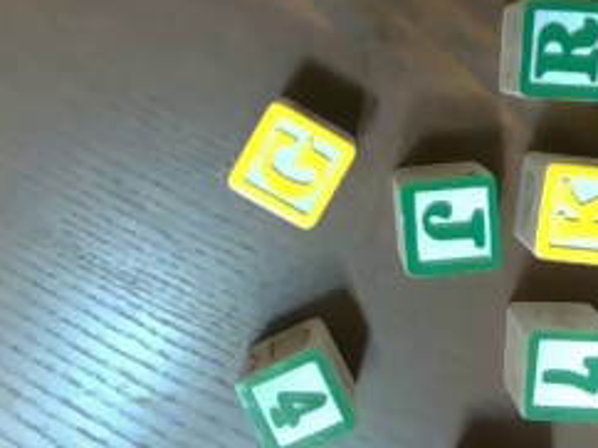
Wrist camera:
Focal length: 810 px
How wide do my fingers need to spread to hold the yellow cube seen at x=295, y=157, in cm?
2.9cm
